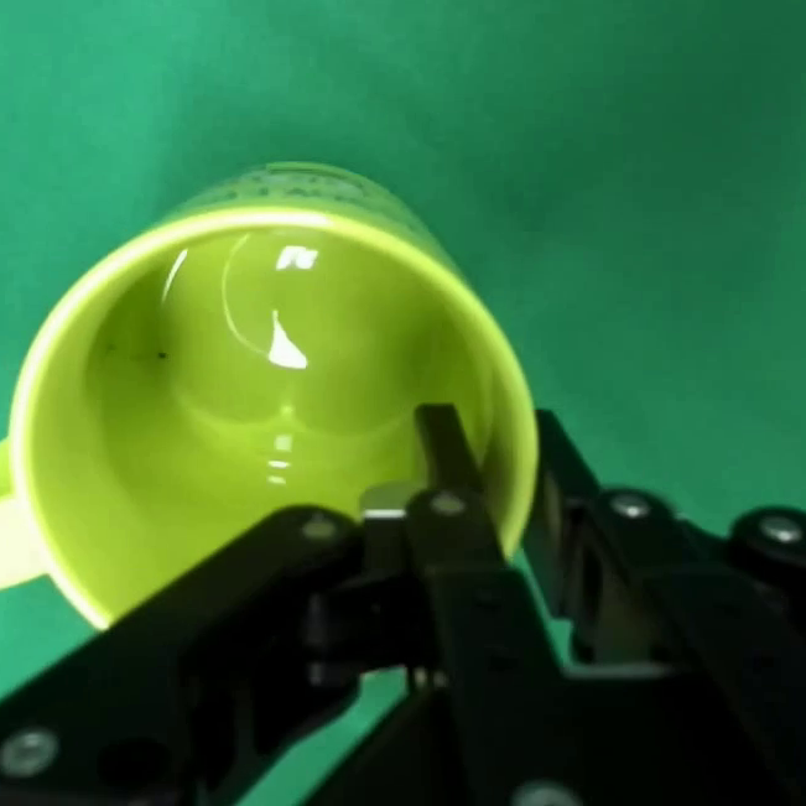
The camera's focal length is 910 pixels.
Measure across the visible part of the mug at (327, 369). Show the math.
True span ~ 8.1 cm
Edge pixels: (9, 429), (504, 337)
Span in pixels = sqrt((504 - 9)**2 + (429 - 337)**2) = 503 px
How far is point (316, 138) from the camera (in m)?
0.22
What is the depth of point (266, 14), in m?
0.22
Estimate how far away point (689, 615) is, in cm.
9.7
